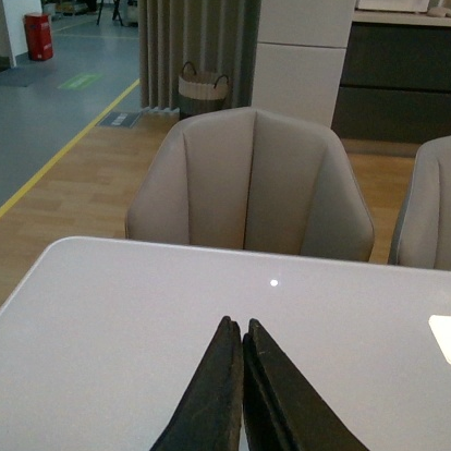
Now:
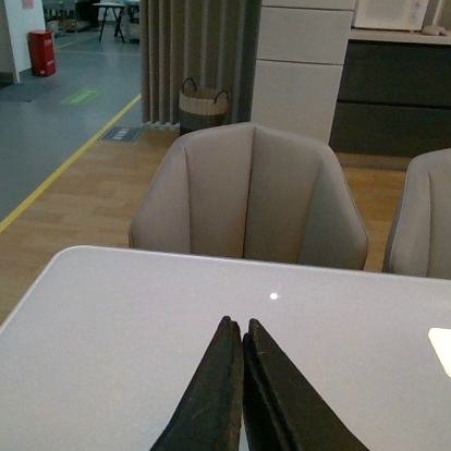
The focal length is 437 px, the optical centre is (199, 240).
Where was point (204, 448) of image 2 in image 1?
on the gripper
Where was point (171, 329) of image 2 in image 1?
[169, 324]
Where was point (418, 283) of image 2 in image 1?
[426, 275]
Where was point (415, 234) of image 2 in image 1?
[423, 224]
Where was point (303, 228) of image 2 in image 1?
[306, 217]
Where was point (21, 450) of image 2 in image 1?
out of view
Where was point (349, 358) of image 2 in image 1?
[354, 355]
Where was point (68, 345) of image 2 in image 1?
[61, 341]
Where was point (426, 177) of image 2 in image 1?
[435, 164]
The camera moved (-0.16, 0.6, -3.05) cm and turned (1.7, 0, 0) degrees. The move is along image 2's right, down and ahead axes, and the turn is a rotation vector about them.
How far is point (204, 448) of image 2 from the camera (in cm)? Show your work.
Same point in image 1: it moves with the camera, so can't triangulate
Depth ≈ 6.2 cm
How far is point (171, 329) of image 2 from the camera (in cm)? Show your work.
Same point in image 1: (169, 324)
Lens distortion: small
Without the rotation = (169, 324) rotated by (-1.7, 0, 0) degrees = (169, 338)
Shift in y = 338 - 329 = 9 px, too small to triangulate
Depth ≈ 64.7 cm
